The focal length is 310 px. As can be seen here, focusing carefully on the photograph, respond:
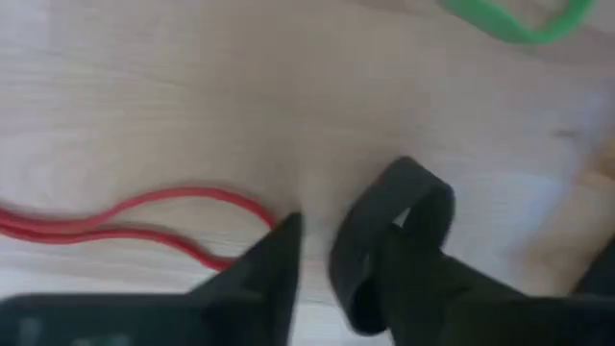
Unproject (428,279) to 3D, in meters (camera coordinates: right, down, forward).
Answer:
(0.026, 0.023, 0.067)

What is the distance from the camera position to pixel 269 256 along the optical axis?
0.226 ft

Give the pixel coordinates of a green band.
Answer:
[508,19]

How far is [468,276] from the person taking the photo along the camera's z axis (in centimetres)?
6.1

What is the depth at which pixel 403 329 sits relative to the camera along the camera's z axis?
0.264ft

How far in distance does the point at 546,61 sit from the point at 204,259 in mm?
120

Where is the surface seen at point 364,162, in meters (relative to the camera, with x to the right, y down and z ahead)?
(0.018, -0.003, 0.096)

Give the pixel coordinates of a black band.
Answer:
(363, 219)

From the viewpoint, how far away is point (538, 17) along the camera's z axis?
84mm

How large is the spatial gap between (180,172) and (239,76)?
0.032 m

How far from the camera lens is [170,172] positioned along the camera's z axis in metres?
0.087

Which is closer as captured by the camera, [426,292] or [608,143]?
[426,292]

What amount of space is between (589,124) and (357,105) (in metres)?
0.081

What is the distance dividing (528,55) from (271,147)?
0.078 metres

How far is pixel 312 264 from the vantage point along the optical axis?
4.34 inches

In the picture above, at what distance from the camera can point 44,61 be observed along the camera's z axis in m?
0.071

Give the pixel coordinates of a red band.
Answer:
[126, 226]

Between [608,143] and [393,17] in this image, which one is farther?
[608,143]

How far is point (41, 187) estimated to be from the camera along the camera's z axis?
0.274ft
